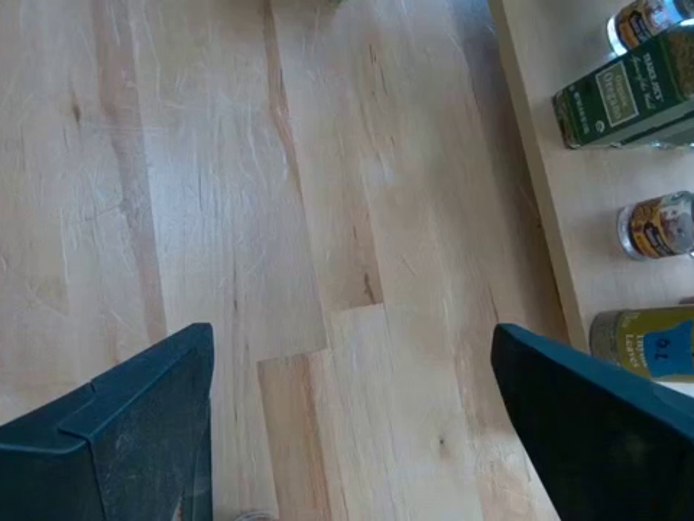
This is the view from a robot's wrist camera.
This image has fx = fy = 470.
Input: Based on this wrist cam shot, is the spice jar at pixel (680,223) left of where the TCP is now? Answer yes or no.
Output: No
Input: From the tips of the fingers, how far forward along the approach axis is the spice jar at pixel (680,223)?
Output: Roughly 18.8 cm
